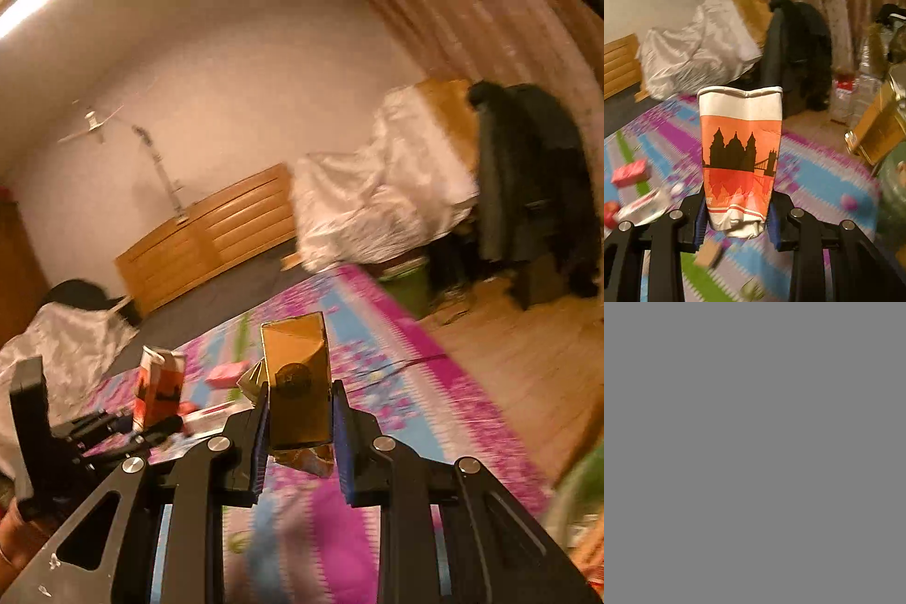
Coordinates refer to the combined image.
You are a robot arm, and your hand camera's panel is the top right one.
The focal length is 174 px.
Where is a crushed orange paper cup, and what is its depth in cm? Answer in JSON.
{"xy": [741, 162], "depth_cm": 9.6}
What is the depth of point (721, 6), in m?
1.306
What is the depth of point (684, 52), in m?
1.161
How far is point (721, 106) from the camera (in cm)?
9.5
